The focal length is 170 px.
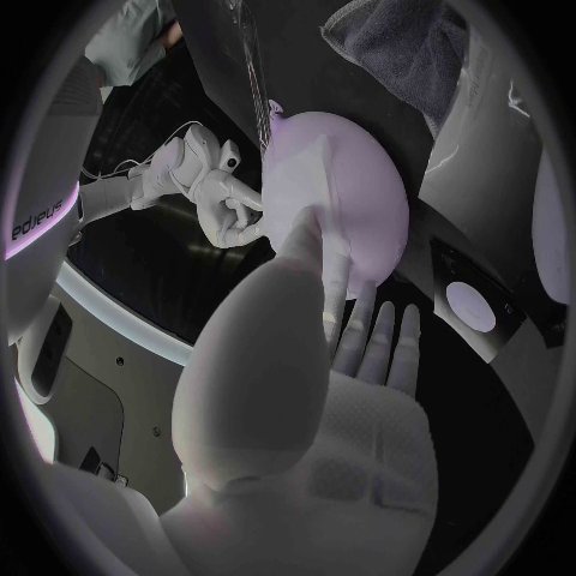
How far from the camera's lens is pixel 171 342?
1.431 metres

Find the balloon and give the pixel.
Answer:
[342, 180]

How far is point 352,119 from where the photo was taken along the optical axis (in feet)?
0.437

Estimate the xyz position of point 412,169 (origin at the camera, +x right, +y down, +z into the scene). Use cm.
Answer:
(11.8, -9.4, 11.9)

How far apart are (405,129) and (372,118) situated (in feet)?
0.113

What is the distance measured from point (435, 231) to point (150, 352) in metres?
1.961

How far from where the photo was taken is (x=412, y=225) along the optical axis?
0.175 meters

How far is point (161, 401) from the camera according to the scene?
1090 mm

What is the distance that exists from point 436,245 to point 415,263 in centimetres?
9.1

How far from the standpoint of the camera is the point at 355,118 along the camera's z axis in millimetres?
128

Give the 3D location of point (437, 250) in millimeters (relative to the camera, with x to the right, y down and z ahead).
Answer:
(176, -38, 149)

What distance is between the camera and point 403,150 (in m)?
0.112

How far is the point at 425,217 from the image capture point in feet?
0.473

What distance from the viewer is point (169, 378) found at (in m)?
1.267

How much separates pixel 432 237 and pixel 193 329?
1.932 m
